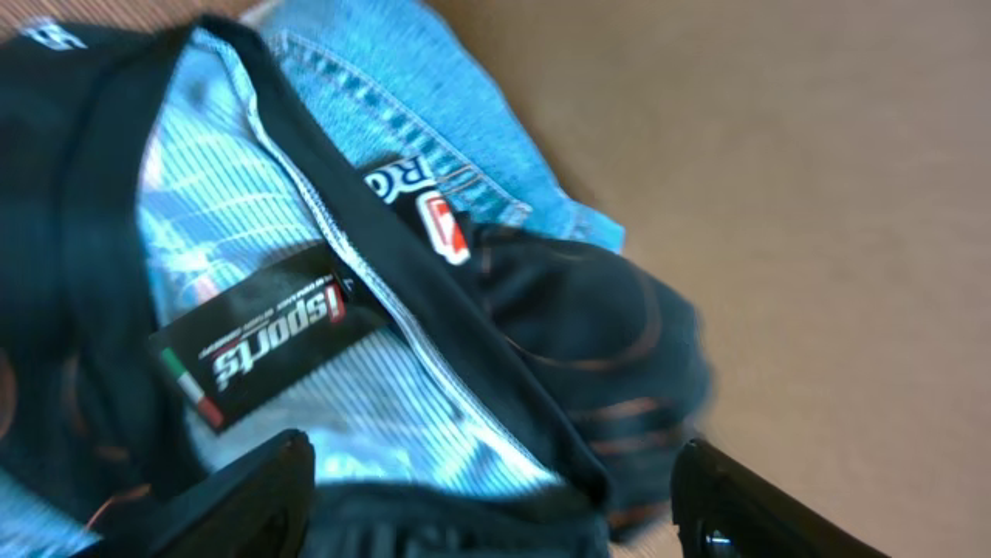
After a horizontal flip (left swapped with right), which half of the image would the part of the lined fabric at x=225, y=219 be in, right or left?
right
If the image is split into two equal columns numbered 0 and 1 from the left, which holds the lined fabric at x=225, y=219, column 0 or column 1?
column 0
